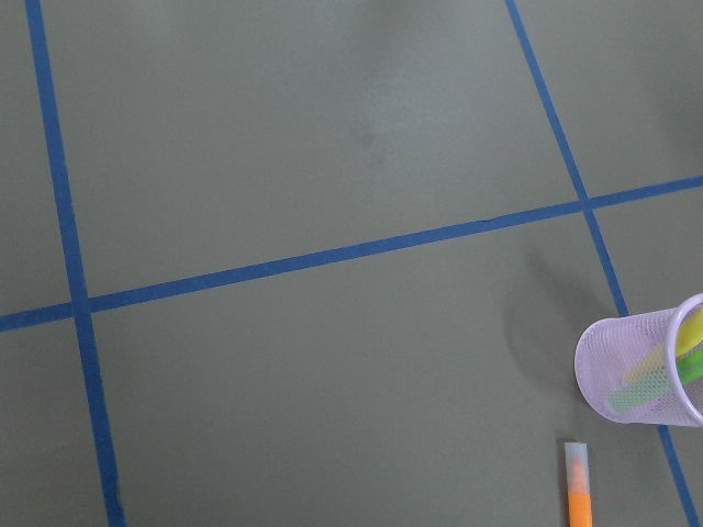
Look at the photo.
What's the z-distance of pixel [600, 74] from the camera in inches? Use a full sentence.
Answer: From the viewpoint of this photo, pixel [600, 74] is 19.0 inches away.
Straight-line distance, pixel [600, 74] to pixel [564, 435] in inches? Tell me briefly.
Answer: As the crow flies, pixel [600, 74] to pixel [564, 435] is 13.1 inches.
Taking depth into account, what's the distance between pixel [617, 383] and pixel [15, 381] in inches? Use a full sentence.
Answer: The actual distance between pixel [617, 383] and pixel [15, 381] is close to 15.9 inches.
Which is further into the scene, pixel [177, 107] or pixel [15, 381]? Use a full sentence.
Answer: Seen from the camera, of pixel [177, 107] and pixel [15, 381] the further one is pixel [177, 107].
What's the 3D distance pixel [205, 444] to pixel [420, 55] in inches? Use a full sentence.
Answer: The direct distance between pixel [205, 444] and pixel [420, 55] works out to 13.9 inches.
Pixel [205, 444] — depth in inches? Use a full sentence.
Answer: The distance from the camera to pixel [205, 444] comes out to 13.1 inches.
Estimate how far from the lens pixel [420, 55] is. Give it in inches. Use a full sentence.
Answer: From where the picture was taken, pixel [420, 55] is about 17.3 inches away.
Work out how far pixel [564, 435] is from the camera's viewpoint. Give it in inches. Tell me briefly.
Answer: Measured from the camera, pixel [564, 435] is 15.3 inches away.
